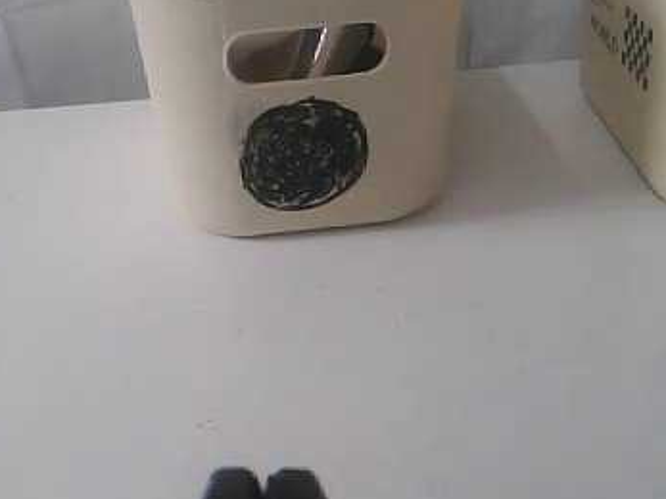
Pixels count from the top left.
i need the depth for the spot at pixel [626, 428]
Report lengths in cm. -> 41.7 centimetres
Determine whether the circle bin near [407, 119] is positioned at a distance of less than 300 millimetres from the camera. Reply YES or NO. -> NO
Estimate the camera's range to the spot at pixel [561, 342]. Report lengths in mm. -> 472 millimetres
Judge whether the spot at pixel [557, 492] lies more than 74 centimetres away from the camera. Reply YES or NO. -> NO
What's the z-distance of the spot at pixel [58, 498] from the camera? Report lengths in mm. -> 384 millimetres
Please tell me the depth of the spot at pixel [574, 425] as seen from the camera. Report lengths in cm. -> 42.0 centimetres
